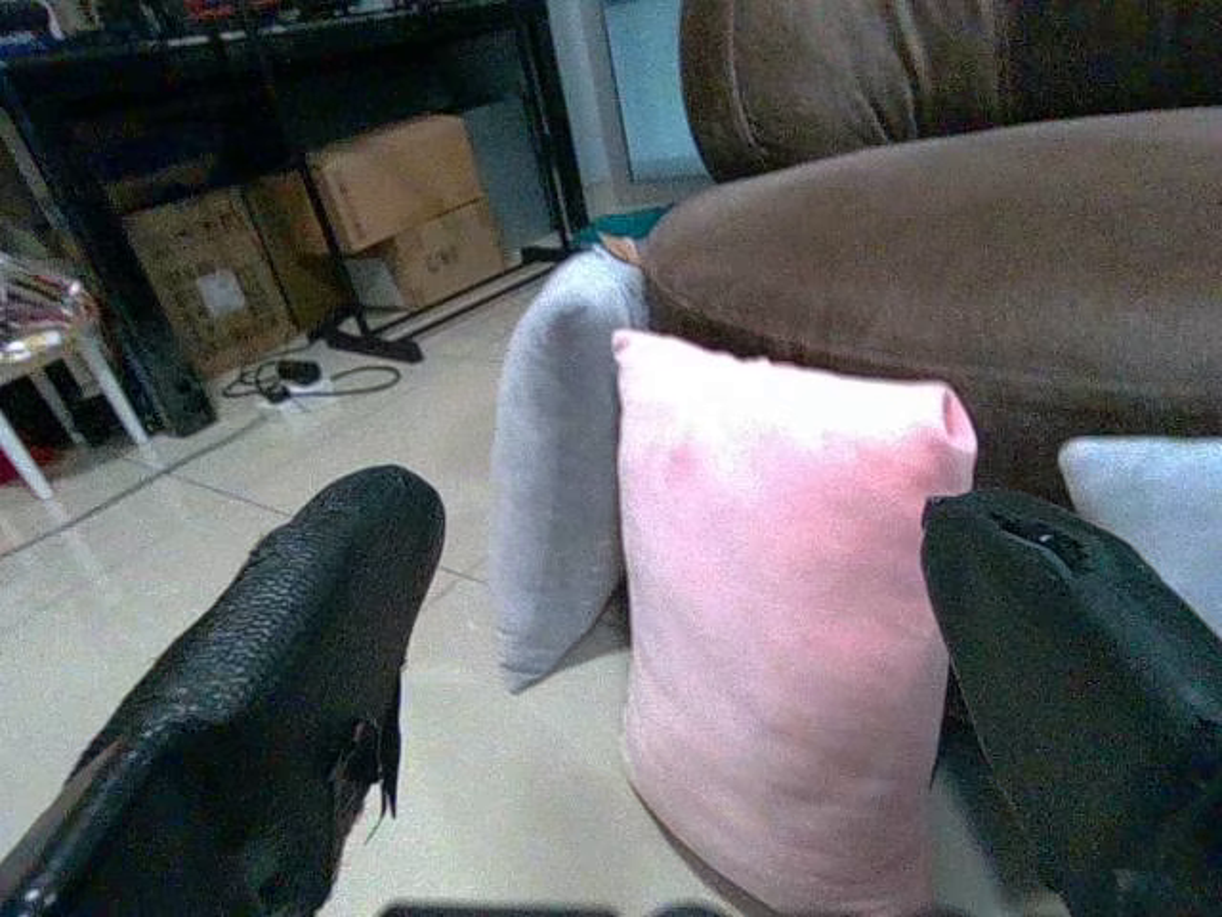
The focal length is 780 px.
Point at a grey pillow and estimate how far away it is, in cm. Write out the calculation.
Location: (558, 553)
Endpoints: (543, 675), (581, 255)
Apparent size = √((581 − 543)² + (675 − 255)²) = 422 px
Actual size ≈ 41.5 cm
Distance = focal length × actual size ÷ apparent size = 780 × 41.5 ÷ 422 = 76.7 cm
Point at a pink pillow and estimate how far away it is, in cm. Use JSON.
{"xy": [787, 688], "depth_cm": 43.5}
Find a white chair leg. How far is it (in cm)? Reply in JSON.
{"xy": [10, 444], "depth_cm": 141.3}
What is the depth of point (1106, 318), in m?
0.39
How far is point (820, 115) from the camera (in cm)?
78.9
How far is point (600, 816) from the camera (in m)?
0.65
